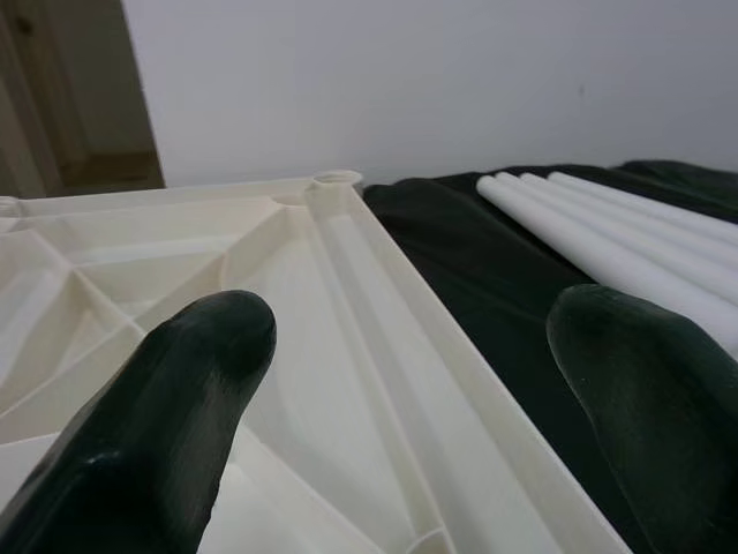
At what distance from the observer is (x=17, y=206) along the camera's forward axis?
0.431 meters

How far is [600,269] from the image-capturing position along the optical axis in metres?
0.344

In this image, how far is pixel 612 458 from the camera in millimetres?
82

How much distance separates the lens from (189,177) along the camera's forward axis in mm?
510

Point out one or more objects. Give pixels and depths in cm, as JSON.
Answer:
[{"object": "white tabletop", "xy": [345, 347], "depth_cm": 26.6}]

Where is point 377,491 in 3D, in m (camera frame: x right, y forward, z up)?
(0.001, 0.183, -0.084)

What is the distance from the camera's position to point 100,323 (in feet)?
0.932

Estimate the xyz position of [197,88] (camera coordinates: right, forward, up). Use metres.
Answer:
(-0.178, 0.472, 0.189)

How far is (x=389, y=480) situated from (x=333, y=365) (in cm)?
7.9

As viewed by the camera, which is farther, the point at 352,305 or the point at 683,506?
the point at 352,305

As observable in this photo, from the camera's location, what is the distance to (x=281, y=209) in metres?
0.421

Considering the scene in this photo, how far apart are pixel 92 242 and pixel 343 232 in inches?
8.47

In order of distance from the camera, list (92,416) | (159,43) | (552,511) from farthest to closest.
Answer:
1. (159,43)
2. (552,511)
3. (92,416)

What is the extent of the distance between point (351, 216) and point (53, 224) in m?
0.257

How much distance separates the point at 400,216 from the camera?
1.543 feet

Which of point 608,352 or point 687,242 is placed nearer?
point 608,352

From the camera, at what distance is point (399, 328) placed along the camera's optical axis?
27.0 cm

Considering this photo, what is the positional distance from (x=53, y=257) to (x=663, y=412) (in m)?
0.398
